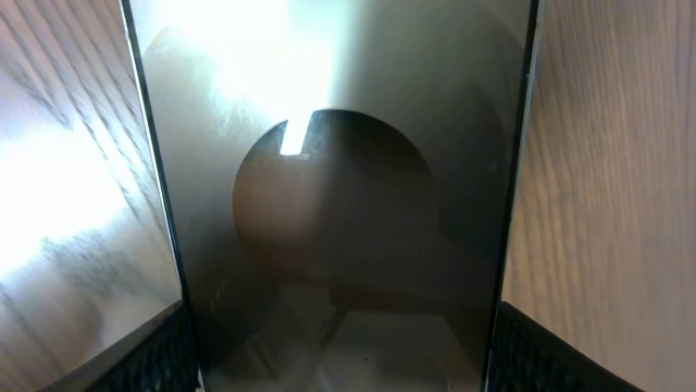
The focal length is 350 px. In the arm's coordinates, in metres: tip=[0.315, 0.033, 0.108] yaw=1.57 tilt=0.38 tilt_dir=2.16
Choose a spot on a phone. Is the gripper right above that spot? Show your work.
Phone: pixel (334, 109)
Going straight down, the gripper lands at: (347, 321)
Offset right in the image ≈ -0.006 m
Offset up in the image ≈ 0.056 m
Image right, in the arm's axes = (cos(yaw), sin(yaw)) = (cos(1.57), sin(1.57)) = (0.001, 1.000)
Image up, in the arm's axes = (-sin(yaw), cos(yaw)) = (-1.000, 0.001)
Move = offset right * image right + offset up * image up = -0.006 * (0.001, 1.000) + 0.056 * (-1.000, 0.001) = (-0.056, -0.006) m
Target = tip + move = (0.315, 0.033) + (-0.056, -0.006) = (0.259, 0.027) m
Distance to move = sqrt((-0.056)^2 + (-0.006)^2) = 0.056 m
Lined up (within 0.02 m)? 0.056 >= 0.02, so no
